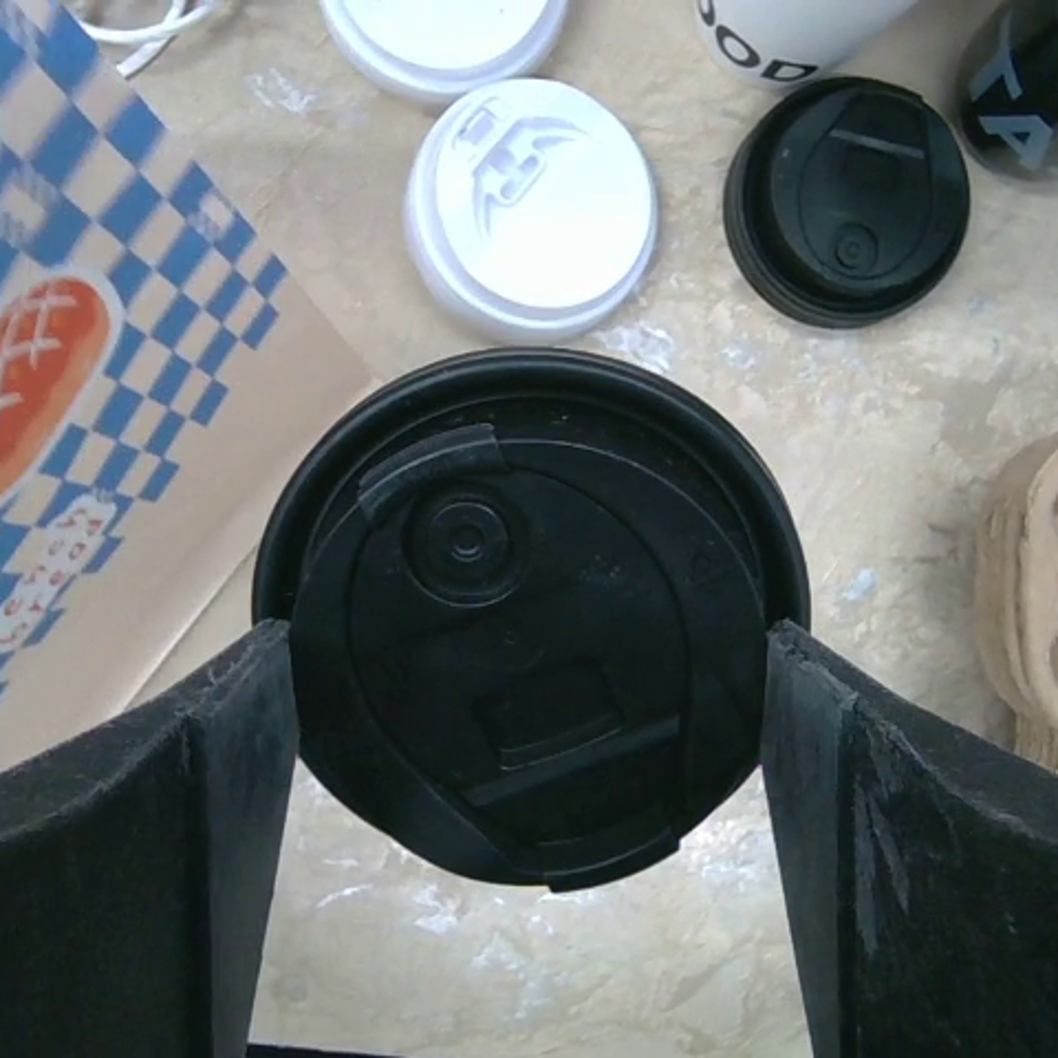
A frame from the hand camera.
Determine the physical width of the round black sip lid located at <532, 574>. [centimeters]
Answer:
about 7.9 centimeters
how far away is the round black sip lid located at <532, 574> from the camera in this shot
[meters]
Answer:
about 0.138 meters
